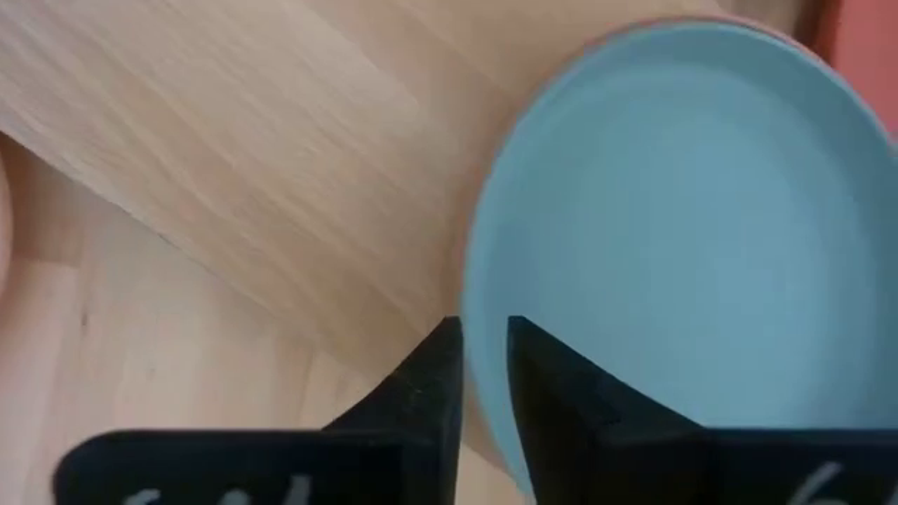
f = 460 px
Determine if the end effector, advanced 3 inches along its pointing direction, would still be short of the bright blue plate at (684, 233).
Options: No | Yes

No

Is the bright blue plate higher or lower than the gripper's aim point in the wrist camera, and by what distance? Answer in inches.

0.2 inches up

Horizontally speaking, is the bright blue plate right of the tool tip?
Options: Yes | No

Yes

